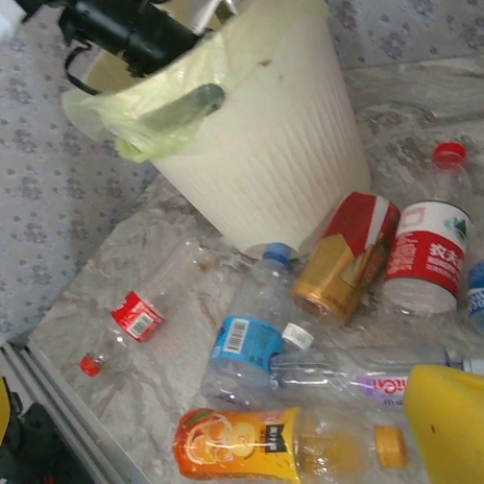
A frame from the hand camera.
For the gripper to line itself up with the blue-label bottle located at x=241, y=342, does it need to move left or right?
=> Right.
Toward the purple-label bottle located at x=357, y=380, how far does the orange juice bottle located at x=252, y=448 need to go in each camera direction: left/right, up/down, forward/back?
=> Right 88 mm, then up 60 mm, then back 4 mm.
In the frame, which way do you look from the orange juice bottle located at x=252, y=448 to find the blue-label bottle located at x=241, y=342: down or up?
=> Up.
